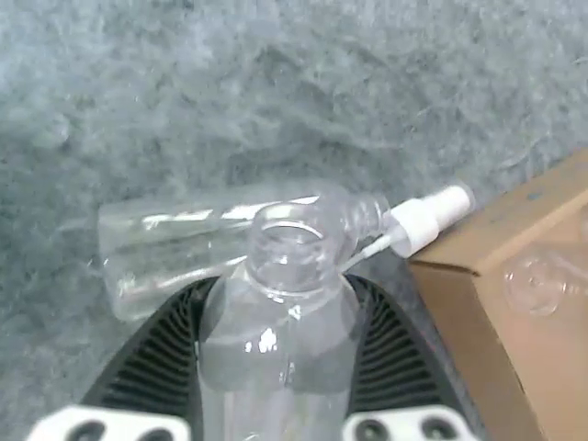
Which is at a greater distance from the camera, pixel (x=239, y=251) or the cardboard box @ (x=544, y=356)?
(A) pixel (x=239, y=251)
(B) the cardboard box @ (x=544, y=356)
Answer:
(B) the cardboard box @ (x=544, y=356)
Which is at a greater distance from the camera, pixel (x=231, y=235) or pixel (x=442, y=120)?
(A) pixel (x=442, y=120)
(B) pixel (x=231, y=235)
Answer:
(A) pixel (x=442, y=120)
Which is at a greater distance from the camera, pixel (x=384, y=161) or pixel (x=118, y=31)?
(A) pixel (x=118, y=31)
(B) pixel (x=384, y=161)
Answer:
(B) pixel (x=384, y=161)
